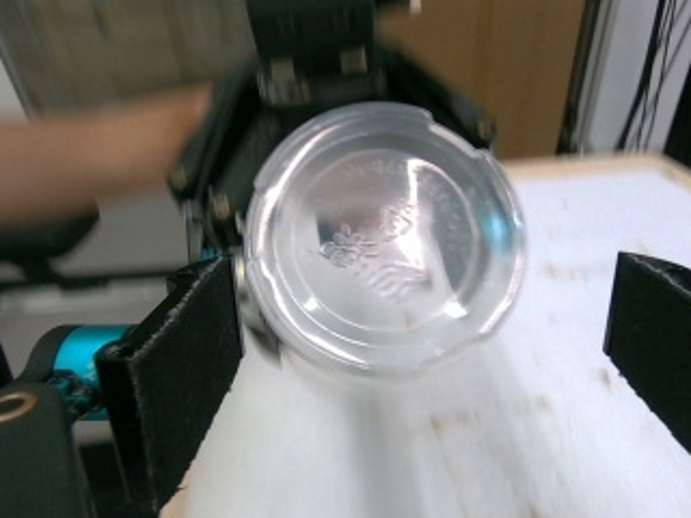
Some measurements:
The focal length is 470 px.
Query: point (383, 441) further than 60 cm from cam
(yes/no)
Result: No.
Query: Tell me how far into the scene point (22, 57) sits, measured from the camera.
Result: 207 cm.
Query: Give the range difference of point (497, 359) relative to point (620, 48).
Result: -144 cm.
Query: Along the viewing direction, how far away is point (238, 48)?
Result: 218 cm.
